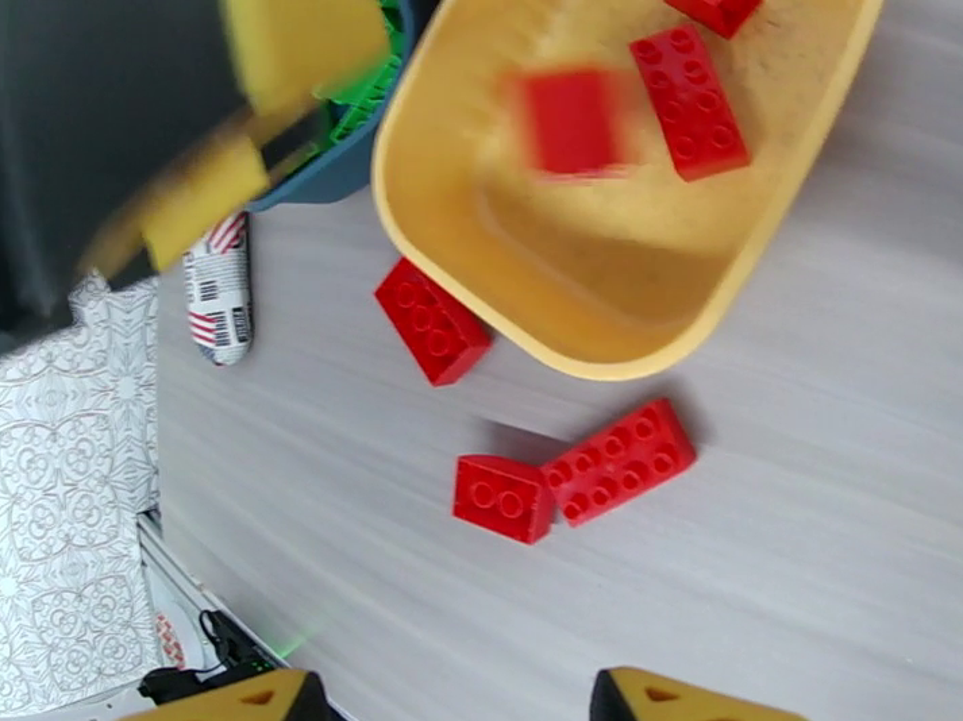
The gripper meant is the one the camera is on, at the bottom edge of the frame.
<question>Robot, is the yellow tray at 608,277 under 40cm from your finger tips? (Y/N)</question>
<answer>Y</answer>
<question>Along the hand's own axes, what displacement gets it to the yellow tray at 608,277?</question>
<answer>6.0cm right, 2.9cm up and 18.3cm forward</answer>
